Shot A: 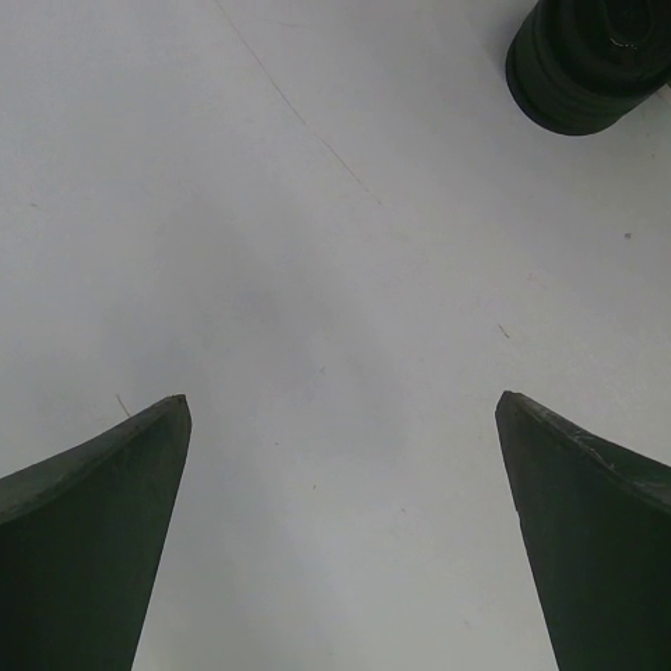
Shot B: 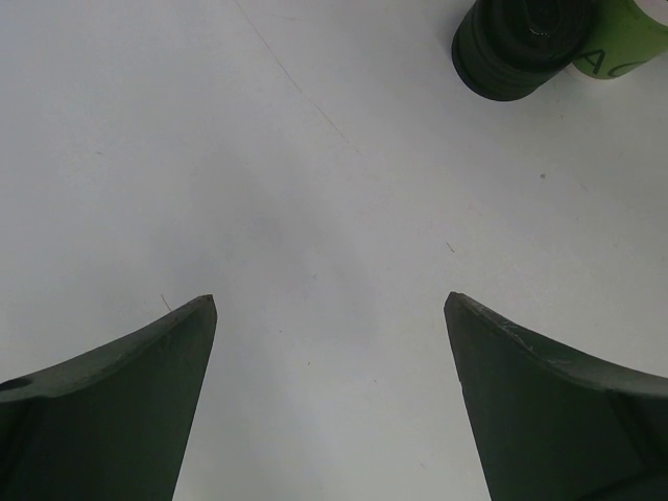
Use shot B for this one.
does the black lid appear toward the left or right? Right.
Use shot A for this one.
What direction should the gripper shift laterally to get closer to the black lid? Right.
